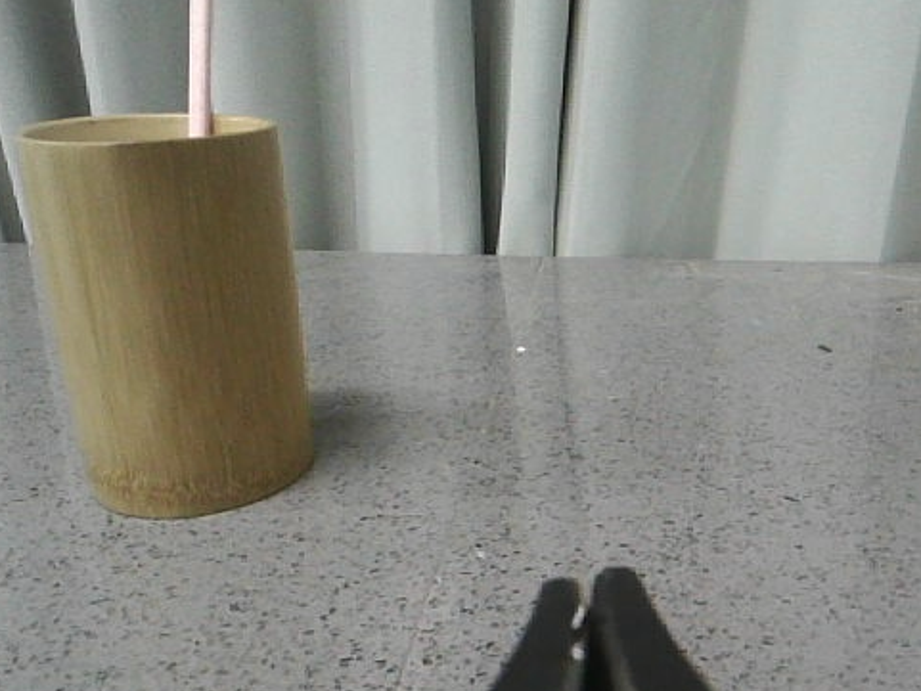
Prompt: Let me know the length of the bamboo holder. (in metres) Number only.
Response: 0.147

